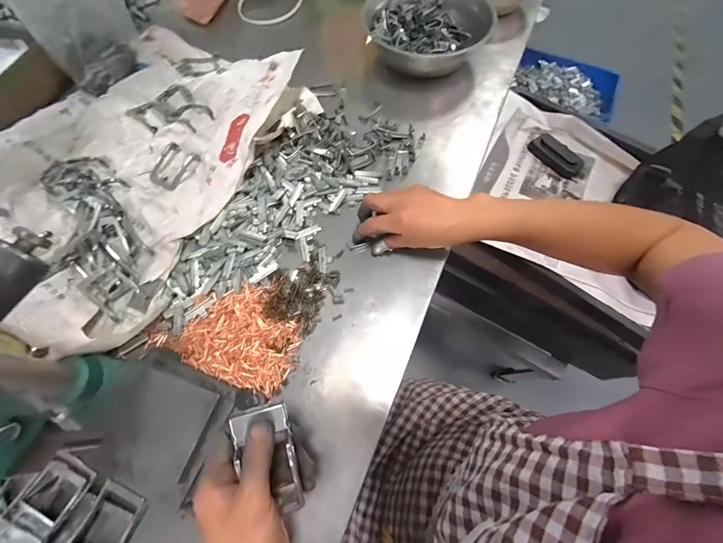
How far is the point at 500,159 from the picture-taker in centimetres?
62.3

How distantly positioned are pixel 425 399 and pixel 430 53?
1.744 feet

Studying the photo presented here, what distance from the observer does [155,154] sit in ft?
1.353

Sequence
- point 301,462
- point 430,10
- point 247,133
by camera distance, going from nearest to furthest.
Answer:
1. point 301,462
2. point 247,133
3. point 430,10

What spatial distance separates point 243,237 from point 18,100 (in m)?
0.408

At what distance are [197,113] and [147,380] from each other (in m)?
0.357

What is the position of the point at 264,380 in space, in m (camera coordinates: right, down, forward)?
(-0.099, 0.111, 0.320)

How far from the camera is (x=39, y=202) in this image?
1.233 ft

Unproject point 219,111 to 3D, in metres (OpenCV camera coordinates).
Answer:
(-0.197, -0.222, 0.438)

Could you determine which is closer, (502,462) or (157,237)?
(502,462)

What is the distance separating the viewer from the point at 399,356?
0.335 meters

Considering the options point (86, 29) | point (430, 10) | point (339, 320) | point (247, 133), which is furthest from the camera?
point (430, 10)

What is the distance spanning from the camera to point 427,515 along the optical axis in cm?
34.9

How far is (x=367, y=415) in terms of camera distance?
0.316m

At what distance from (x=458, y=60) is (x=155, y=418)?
59.4 centimetres

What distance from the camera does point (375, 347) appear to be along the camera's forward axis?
1.116ft

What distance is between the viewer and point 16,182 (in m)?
0.384

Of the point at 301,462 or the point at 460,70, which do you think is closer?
the point at 301,462

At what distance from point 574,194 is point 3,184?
0.850m

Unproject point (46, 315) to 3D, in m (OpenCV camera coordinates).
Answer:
(-0.328, 0.046, 0.329)

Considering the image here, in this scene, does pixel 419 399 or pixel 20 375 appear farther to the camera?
pixel 419 399

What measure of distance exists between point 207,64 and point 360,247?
1.365 ft

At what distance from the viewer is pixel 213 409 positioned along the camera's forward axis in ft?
0.898
